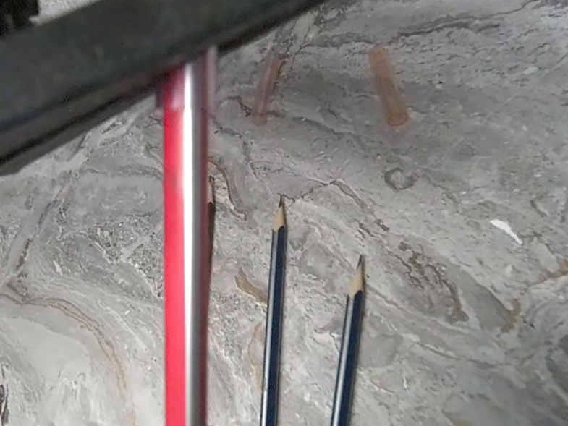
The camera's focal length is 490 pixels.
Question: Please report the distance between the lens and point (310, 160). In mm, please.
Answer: 277 millimetres.

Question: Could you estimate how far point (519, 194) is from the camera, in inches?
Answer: 9.2 inches.

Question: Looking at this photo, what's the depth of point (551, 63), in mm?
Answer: 253 millimetres.

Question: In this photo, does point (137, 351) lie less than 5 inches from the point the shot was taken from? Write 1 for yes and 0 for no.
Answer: 0

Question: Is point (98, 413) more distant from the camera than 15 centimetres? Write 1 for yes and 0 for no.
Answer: 1

